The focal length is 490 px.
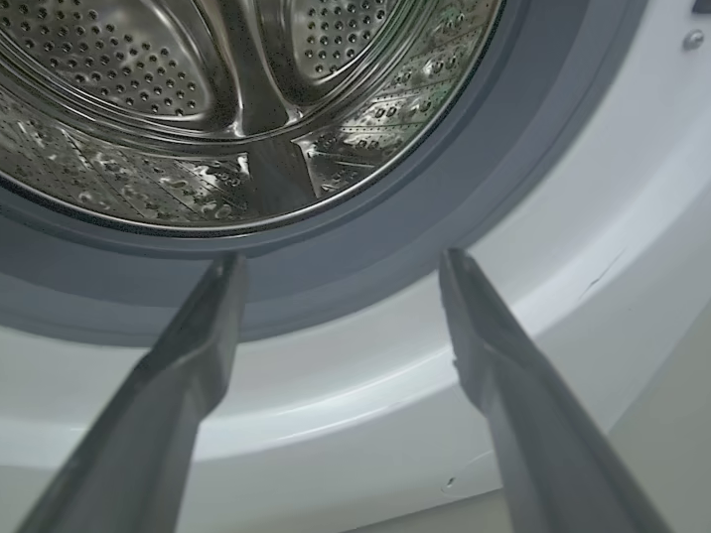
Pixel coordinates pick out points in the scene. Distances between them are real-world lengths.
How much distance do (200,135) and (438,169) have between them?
40.2cm

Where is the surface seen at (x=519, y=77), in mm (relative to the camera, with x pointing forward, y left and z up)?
(230, -79, 90)

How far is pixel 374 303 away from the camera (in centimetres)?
27.9

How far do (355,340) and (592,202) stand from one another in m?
0.154

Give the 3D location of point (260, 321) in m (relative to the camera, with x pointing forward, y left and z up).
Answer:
(0.263, 0.050, -0.029)

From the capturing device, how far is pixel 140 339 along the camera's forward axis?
24.9 cm

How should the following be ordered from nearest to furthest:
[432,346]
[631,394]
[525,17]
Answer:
[525,17], [432,346], [631,394]

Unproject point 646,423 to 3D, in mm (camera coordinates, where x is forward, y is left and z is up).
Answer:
(577, -339, -183)

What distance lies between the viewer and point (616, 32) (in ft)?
0.640

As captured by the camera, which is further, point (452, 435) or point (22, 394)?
point (452, 435)

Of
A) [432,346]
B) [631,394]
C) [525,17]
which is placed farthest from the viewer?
[631,394]

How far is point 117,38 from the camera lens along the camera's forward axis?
49.9 centimetres

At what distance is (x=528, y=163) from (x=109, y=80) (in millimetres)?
485

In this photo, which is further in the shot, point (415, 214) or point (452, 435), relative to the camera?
point (452, 435)

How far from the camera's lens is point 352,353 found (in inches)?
12.00

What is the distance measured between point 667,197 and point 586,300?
0.072 metres

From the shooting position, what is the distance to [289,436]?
316 mm

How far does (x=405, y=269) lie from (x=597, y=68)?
0.129 meters

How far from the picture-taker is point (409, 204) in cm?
27.4

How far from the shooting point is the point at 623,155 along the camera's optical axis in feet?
0.810

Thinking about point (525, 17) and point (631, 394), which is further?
point (631, 394)

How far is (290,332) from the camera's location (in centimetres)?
27.5

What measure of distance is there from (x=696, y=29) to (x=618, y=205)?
94 mm
